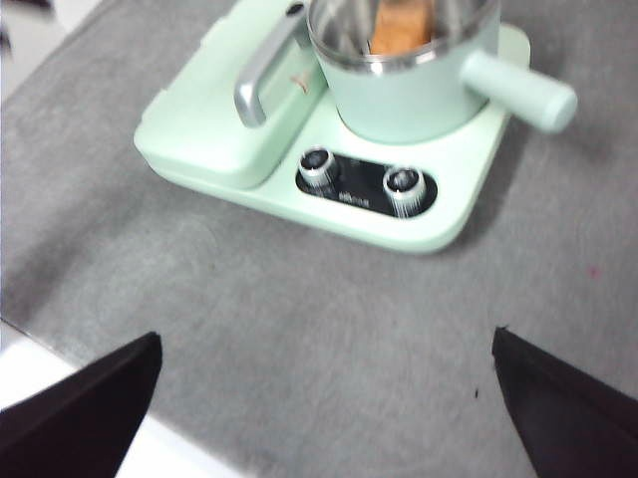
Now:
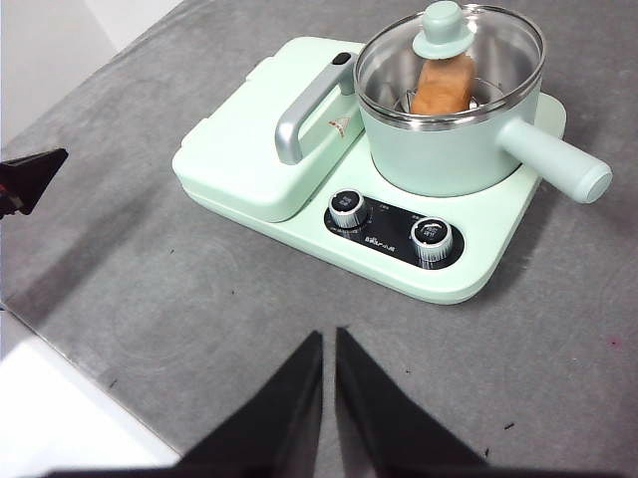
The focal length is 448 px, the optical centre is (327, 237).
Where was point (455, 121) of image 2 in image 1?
[416, 61]
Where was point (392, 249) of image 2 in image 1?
[366, 203]
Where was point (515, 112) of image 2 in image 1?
[477, 44]
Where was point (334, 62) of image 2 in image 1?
[287, 14]
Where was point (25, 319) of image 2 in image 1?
[8, 318]
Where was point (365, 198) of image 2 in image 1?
[334, 154]
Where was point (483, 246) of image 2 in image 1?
[457, 189]
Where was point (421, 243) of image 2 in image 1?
[394, 194]
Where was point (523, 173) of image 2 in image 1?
[491, 109]
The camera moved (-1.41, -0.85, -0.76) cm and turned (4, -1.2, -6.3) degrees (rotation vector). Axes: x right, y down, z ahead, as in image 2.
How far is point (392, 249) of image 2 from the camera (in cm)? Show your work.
Match in image 1: (366, 203)
Lens distortion: small
With the camera's turn undone = (366, 203) rotated by (-4, 1.2, 6.3) degrees = (377, 239)
Disparity in x = 377 − 392 = -15 px
Pixels from centre = 377 − 327 = 50 px
Depth = (focal length × move right − pixels from centre × move ahead) ÷ disparity = (448 × (-1.41) − 50 × (-0.76)) ÷ (-15) = (-631.68 − (-38)) ÷ (-15) = -593.68 ÷ (-15) = 39.6 cm
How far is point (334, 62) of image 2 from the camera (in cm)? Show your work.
Match in image 1: (287, 14)
Lens distortion: small
With the camera's turn undone = (287, 14) rotated by (-4, 1.2, 6.3) degrees = (320, 50)
Disparity in x = 320 − 334 = -14 px
Pixels from centre = 320 − 327 = -7 px
Depth = (focal length × move right − pixels from centre × move ahead) ÷ disparity = (448 × (-1.41) − (-7) × (-0.76)) ÷ (-14) = (-631.68 − 5.32) ÷ (-14) = -637 ÷ (-14) = 45.5 cm
